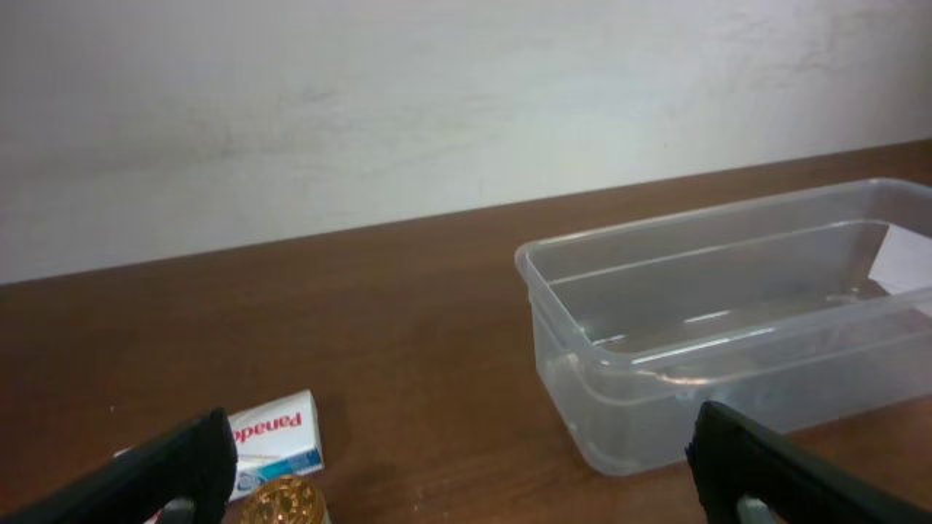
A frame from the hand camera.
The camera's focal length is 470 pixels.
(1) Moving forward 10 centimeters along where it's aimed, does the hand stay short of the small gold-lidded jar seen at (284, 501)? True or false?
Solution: False
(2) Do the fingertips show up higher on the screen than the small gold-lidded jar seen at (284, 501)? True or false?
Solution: True
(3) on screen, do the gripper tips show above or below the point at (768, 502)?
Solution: Above
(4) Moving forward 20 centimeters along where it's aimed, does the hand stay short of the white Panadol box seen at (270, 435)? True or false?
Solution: False
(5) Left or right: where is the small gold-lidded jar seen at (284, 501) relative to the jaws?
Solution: left
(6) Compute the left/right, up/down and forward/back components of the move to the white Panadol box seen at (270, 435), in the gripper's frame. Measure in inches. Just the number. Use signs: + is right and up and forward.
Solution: -4.7, -5.9, 5.5
